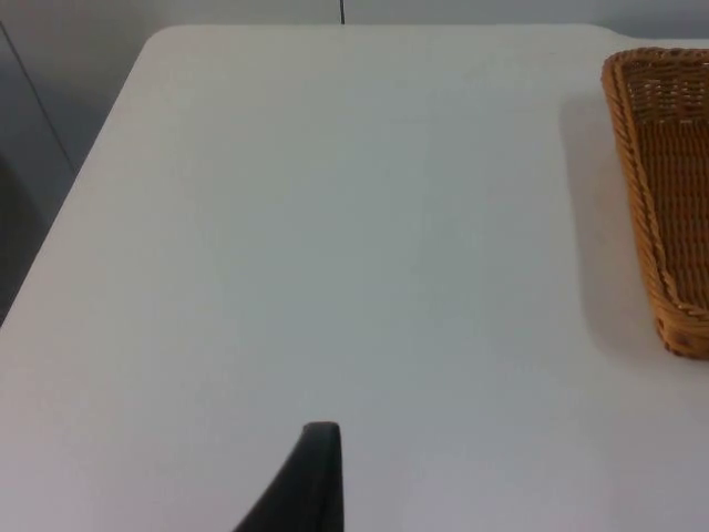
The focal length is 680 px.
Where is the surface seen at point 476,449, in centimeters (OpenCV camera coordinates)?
(7.3, 10.6, 42.2)

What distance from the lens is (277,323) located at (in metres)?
0.489

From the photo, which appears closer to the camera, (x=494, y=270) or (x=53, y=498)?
(x=53, y=498)

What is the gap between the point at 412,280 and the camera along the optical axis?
0.511m

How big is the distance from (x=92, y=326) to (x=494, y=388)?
0.287 meters

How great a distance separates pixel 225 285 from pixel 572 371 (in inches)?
10.11

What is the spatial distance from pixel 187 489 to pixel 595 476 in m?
0.244

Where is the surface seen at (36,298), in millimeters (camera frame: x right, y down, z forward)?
(-241, 15, 512)

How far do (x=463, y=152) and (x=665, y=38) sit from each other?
31.0 cm

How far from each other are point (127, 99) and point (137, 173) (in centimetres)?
11.8

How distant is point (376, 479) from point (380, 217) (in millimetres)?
224

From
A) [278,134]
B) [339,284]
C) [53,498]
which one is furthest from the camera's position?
[278,134]

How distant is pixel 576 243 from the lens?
53.0 cm

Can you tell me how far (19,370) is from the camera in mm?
469

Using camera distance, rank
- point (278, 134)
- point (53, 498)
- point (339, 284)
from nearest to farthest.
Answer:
point (53, 498)
point (339, 284)
point (278, 134)

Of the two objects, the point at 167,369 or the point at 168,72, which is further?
the point at 168,72

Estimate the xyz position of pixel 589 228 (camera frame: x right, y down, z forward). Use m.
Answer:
(0.182, -0.039, 0.539)

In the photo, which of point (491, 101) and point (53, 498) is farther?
point (491, 101)

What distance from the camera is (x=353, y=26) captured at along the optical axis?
0.751 meters

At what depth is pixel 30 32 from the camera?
2.609 feet

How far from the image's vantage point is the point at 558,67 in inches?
27.00

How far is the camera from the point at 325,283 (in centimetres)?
51.3

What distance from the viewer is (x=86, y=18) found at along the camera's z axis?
774 mm
